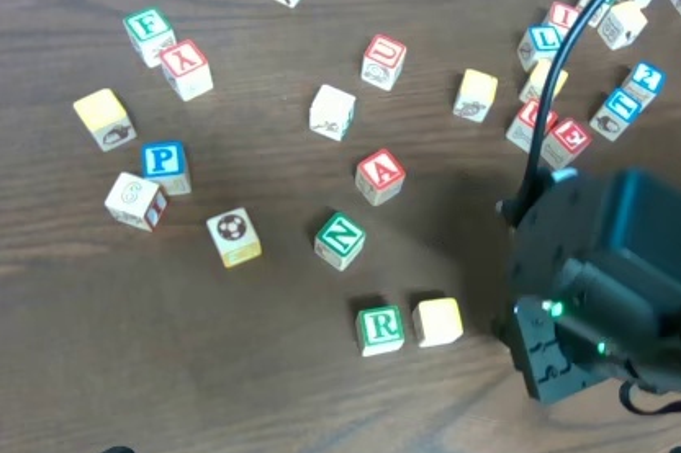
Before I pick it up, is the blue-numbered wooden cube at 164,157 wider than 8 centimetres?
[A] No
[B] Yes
[A] No
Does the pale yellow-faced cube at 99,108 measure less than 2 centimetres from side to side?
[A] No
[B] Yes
[A] No
